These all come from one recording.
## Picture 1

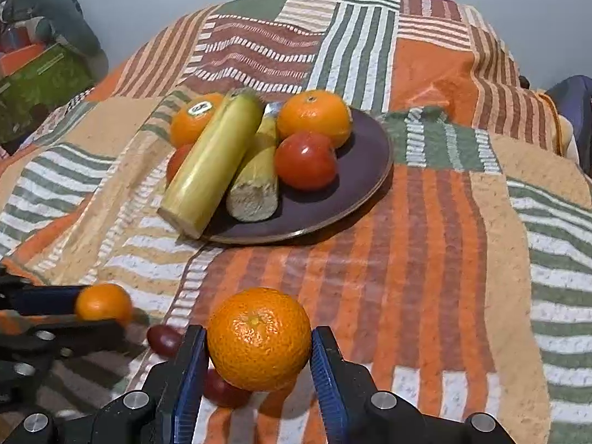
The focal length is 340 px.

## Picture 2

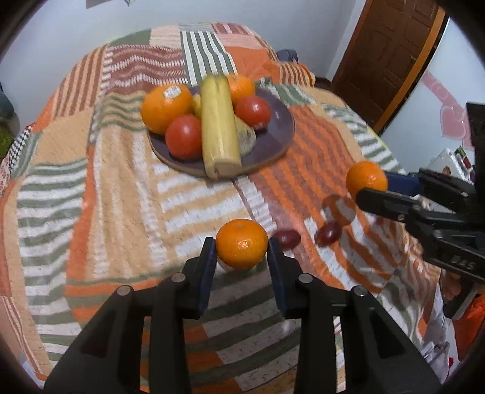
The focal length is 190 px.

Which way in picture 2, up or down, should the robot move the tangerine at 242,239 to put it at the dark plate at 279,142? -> up
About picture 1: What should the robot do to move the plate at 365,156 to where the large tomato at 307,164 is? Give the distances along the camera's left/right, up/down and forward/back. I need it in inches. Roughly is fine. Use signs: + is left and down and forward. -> 2, 1, -1
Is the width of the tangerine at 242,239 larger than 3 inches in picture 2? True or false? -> false
